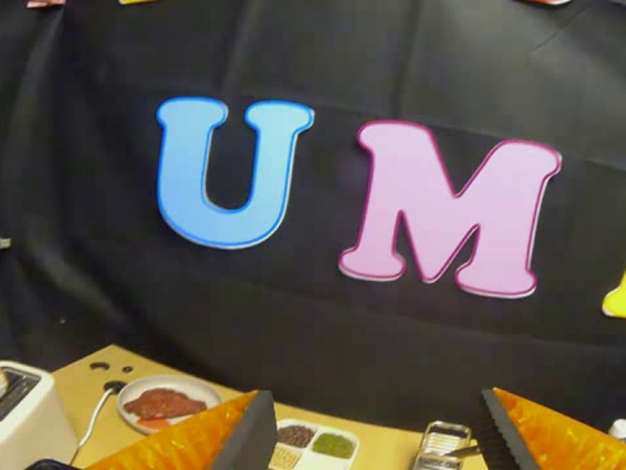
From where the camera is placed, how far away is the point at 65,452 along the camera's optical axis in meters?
0.463

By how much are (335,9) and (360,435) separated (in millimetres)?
870

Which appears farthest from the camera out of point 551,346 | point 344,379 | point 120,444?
point 344,379

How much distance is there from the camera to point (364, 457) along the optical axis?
2.028 ft

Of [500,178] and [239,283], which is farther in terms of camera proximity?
[239,283]

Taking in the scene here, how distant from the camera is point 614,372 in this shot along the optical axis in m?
0.634

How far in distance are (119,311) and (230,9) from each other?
776mm

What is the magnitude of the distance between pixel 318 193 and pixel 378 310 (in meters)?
0.253

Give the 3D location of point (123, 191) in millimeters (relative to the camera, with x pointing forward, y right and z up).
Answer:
(843, -407, 102)

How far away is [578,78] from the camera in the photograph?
57.9 cm

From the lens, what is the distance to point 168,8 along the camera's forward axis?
2.473 feet

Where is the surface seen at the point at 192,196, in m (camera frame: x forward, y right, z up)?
(0.794, -0.233, 0.082)

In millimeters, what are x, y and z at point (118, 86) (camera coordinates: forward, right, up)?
(811, -438, 356)

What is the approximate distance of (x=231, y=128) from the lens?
29.54 inches

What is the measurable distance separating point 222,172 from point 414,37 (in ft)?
1.433

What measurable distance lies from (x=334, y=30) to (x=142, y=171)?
0.484m

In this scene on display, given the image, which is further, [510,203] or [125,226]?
[125,226]

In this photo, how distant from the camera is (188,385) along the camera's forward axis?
75.3cm

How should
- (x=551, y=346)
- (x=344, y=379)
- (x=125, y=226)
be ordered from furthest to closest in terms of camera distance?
(x=125, y=226) → (x=344, y=379) → (x=551, y=346)

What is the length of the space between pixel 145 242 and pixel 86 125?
1.114ft

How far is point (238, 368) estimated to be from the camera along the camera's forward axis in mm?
838

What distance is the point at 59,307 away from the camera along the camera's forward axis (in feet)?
3.167

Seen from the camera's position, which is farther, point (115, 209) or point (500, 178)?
point (115, 209)
